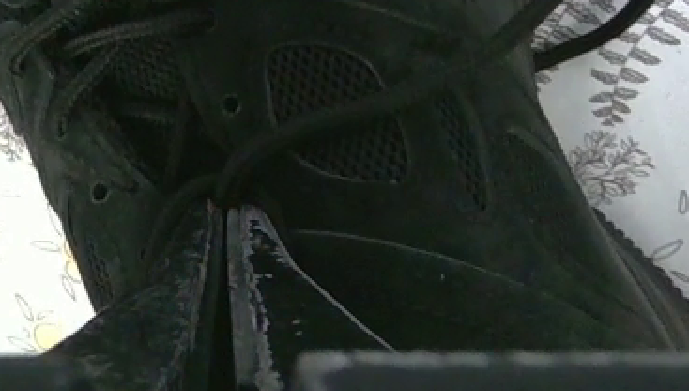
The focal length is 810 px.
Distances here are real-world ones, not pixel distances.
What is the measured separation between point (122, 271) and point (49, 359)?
13.2 centimetres

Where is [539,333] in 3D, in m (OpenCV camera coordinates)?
(0.035, 0.025, 0.158)

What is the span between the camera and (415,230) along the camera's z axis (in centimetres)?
15.5

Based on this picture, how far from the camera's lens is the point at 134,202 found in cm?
15.7

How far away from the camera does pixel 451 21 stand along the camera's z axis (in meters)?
0.153

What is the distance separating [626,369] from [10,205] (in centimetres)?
24.2

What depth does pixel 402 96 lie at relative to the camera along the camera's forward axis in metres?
0.150

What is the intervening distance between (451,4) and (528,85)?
2.4 centimetres

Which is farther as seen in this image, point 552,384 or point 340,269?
point 340,269

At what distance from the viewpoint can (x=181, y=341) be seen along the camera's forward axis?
0.083 meters

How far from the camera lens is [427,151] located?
0.153 metres

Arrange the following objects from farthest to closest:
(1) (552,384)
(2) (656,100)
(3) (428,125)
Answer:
1. (2) (656,100)
2. (3) (428,125)
3. (1) (552,384)

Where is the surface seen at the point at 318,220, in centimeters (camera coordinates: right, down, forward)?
(-0.5, 0.4, 15.4)

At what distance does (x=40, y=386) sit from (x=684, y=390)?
0.026 metres

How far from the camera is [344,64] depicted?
0.149m

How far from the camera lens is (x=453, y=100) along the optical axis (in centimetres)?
15.2

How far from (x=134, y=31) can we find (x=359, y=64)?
0.138 ft

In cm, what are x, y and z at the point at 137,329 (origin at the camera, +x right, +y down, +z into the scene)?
(-2.2, 1.4, 8.6)

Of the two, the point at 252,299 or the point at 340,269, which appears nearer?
the point at 252,299

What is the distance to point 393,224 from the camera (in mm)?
154

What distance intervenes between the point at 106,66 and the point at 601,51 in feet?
0.376

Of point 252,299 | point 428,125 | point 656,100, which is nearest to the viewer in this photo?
point 252,299

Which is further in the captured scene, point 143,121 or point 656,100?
point 656,100
